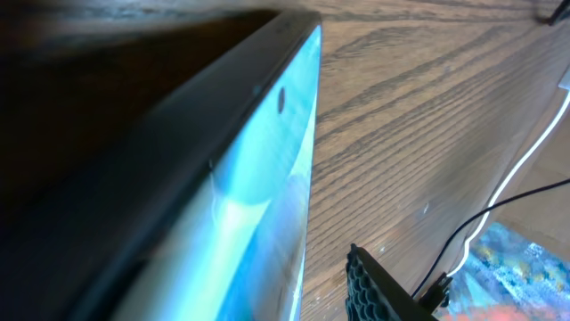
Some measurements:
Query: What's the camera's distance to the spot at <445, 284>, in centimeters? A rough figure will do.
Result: 58 centimetres.
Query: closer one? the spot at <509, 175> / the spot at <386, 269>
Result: The spot at <386, 269>.
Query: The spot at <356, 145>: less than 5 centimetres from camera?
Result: Nope.
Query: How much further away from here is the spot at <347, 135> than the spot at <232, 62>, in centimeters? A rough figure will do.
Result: 4 centimetres.
